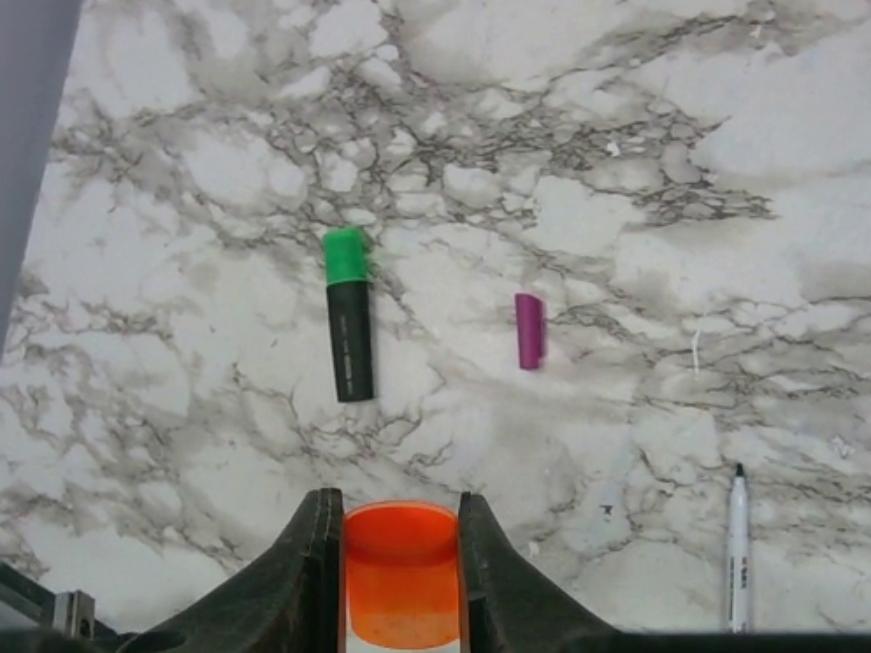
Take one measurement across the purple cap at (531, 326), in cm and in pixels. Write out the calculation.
True size: about 4.1 cm
Edge pixels: (529, 295), (534, 368)
Apparent size = sqrt((534 - 529)^2 + (368 - 295)^2) = 73 px
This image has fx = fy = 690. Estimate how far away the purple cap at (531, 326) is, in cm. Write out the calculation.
Depth = focal length * true size / apparent size = 690 * 4.1 / 73 = 38.8 cm
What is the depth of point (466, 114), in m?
0.410
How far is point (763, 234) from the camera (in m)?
0.341
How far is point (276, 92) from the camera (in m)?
0.470
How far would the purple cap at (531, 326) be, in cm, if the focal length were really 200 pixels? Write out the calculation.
Depth = focal length * true size / apparent size = 200 * 4.1 / 73 = 11.2 cm
